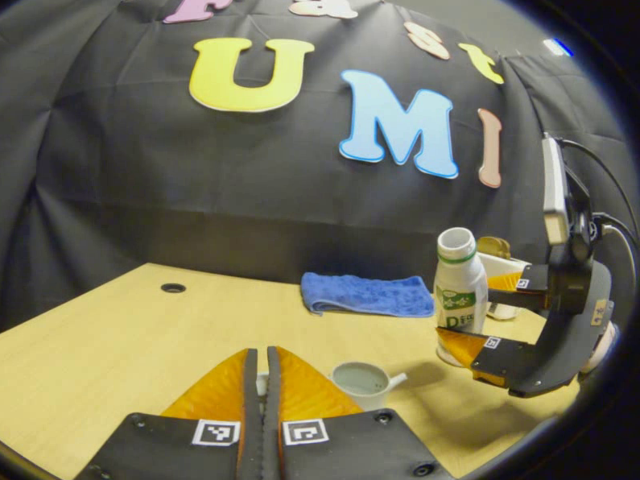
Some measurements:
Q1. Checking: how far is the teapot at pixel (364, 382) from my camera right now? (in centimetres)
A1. Roughly 23.4 cm.

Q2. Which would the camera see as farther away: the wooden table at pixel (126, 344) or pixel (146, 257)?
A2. Pixel (146, 257).

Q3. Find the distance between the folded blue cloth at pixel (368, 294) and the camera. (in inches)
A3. Roughly 24.4 in.

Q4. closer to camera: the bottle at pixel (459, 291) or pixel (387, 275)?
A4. The bottle at pixel (459, 291).

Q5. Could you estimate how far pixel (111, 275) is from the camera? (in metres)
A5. Roughly 0.569 m.

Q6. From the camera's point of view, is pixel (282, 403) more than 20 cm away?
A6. No.

